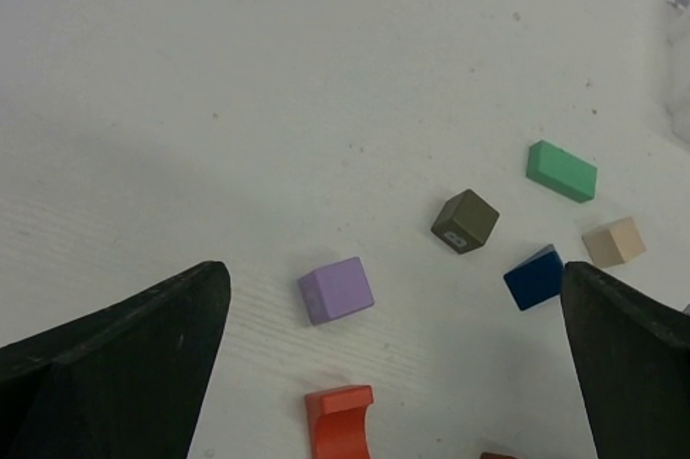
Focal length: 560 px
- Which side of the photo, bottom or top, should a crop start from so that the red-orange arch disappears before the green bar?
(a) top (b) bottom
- b
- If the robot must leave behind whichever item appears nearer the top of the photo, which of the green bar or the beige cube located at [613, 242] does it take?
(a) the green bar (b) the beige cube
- b
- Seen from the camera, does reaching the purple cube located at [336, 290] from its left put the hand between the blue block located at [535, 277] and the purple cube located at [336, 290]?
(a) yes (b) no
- b
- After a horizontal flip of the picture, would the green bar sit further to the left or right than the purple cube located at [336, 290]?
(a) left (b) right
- a
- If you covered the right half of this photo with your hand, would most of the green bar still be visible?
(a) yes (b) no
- b
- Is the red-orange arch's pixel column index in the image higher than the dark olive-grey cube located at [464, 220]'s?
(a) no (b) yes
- a
